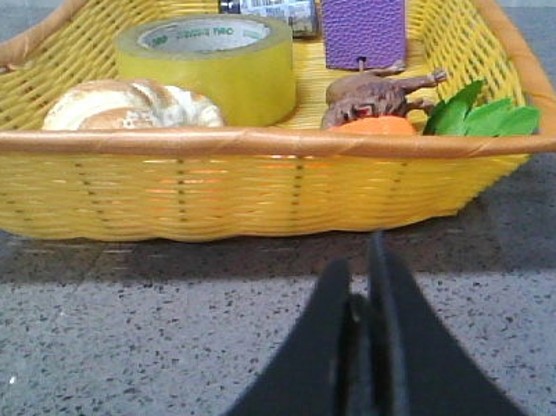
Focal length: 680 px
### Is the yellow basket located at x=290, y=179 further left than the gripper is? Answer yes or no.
yes

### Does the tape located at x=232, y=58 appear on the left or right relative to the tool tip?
left

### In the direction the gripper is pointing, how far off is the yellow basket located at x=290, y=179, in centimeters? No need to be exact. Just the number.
14

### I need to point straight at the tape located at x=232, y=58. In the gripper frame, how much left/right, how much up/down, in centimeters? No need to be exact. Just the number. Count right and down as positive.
-7, 3

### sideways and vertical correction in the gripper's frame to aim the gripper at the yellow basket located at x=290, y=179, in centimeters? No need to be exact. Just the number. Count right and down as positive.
-3, 4

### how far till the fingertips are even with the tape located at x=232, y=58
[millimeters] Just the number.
281

